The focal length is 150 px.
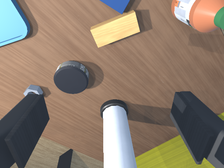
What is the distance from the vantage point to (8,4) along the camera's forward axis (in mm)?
287

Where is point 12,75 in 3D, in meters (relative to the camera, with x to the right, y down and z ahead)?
(-0.260, -0.021, 0.385)

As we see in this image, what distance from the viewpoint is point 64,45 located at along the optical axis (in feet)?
1.134

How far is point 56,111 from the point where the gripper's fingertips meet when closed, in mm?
436

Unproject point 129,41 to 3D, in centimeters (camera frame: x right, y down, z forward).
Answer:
(4.2, -10.1, 35.1)

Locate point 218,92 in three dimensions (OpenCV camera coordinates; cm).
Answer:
(33.8, 2.7, 47.0)

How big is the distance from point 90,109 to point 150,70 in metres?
0.225

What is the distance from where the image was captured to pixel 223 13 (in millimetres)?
200

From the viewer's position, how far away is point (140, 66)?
1.293 feet

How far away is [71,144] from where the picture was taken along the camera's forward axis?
0.588 metres

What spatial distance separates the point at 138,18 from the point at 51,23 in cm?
18.7

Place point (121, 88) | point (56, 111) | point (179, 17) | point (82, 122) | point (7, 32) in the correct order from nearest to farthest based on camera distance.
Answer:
point (179, 17) → point (7, 32) → point (121, 88) → point (56, 111) → point (82, 122)

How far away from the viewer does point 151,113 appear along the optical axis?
50.9 cm

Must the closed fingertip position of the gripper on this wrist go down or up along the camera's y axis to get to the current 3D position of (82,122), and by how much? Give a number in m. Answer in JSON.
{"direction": "down", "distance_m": 0.123}

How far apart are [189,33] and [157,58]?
0.090m

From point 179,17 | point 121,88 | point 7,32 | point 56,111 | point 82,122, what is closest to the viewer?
point 179,17

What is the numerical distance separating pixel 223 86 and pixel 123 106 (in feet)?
1.034

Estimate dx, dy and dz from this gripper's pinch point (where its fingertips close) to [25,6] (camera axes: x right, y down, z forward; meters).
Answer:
(-0.172, -0.166, 0.213)

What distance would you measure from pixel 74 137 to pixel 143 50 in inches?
16.05

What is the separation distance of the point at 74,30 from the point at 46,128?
36.7 centimetres

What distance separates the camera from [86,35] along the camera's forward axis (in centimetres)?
33.5

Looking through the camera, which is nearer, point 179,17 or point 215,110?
point 179,17

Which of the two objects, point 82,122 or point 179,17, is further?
point 82,122

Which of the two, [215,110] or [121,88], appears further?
[215,110]

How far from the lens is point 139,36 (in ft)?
1.130

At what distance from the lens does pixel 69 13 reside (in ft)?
1.005

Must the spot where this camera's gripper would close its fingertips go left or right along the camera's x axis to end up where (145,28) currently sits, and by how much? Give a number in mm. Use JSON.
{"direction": "right", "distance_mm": 77}
